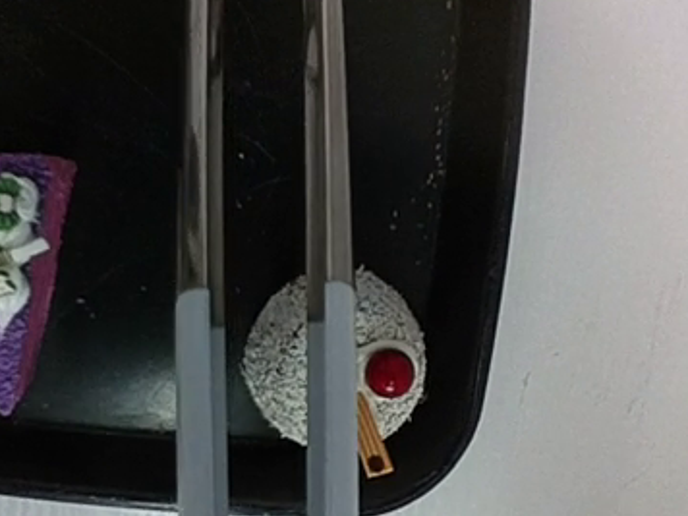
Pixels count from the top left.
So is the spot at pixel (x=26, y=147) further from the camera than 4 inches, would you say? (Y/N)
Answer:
Y
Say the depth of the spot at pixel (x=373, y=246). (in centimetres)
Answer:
Close to 20.8 centimetres.
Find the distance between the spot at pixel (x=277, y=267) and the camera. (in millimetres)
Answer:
Looks like 203 millimetres.
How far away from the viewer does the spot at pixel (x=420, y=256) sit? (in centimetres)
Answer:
21.1 centimetres or so.
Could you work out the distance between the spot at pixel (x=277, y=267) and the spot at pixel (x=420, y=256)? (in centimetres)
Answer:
approx 4.6 centimetres
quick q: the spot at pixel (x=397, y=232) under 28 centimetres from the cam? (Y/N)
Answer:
Y
